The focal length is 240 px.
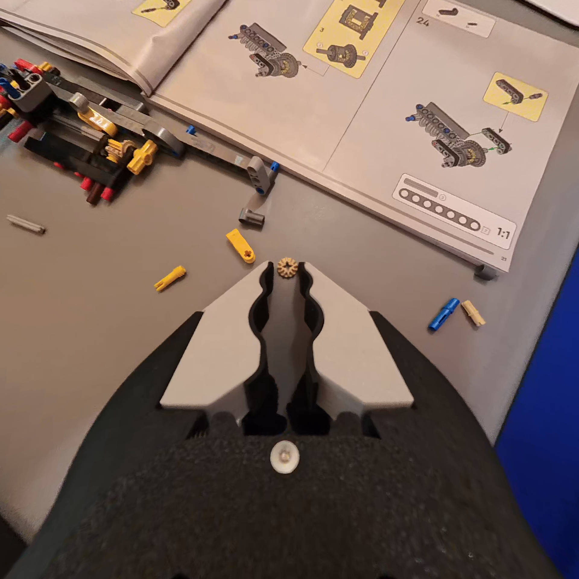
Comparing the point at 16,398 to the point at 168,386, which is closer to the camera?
the point at 168,386

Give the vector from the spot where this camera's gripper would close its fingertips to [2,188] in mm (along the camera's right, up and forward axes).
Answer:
(-191, 53, 10)

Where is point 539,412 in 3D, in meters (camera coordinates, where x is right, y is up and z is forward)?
(0.126, -0.062, 0.122)

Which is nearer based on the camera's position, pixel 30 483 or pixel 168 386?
pixel 168 386

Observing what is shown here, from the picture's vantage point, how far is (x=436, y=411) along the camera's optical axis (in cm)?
6.2

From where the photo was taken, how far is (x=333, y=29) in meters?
0.18

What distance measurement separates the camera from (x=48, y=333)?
5.70 inches

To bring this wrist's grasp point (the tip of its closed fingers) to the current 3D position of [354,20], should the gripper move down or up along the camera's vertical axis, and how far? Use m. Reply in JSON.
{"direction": "up", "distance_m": 0.190}

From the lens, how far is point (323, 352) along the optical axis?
78 mm

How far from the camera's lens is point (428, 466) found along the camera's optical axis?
0.05 m

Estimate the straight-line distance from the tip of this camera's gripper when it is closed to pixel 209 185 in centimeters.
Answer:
7.8

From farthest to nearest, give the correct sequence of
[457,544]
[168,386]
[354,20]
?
[354,20], [168,386], [457,544]

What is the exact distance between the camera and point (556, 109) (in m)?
0.17

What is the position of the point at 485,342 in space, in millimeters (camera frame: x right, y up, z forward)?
(118, -32, 146)

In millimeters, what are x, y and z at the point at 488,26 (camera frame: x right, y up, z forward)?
(153, 202, 187)

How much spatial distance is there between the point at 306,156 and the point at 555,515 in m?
0.21

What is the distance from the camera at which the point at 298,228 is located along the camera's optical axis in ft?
0.52

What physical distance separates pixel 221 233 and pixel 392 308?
0.12m

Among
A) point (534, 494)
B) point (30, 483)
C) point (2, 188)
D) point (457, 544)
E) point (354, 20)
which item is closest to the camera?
point (457, 544)

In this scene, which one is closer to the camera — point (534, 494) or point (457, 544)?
point (457, 544)

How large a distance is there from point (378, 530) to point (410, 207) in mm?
164

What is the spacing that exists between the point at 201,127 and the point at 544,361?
0.845ft

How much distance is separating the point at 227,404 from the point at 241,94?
0.658 ft

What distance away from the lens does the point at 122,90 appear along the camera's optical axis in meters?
0.18

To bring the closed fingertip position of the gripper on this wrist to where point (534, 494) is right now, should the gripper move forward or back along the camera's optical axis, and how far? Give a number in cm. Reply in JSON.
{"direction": "back", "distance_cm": 4.8}

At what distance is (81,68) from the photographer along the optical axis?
182 millimetres

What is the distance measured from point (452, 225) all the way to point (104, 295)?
223 mm
